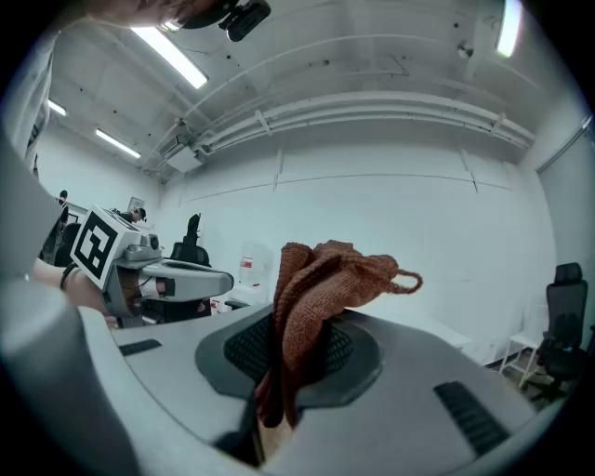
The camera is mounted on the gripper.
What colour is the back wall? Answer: White
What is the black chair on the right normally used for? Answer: Sitting on
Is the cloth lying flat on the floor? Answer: No
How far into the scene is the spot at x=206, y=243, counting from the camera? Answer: 6.6 ft.
